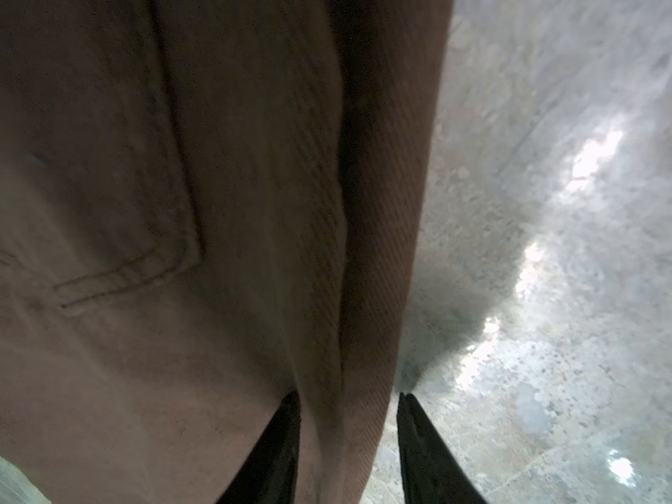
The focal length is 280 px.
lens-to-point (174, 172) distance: 6.5 centimetres
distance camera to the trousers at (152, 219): 7.0 centimetres
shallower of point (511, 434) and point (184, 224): point (184, 224)
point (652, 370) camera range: 7.0 centimetres
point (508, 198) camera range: 6.4 centimetres
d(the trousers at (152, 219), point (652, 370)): 13.1 centimetres
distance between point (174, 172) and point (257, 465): 6.6 centimetres
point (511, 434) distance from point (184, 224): 11.7 centimetres
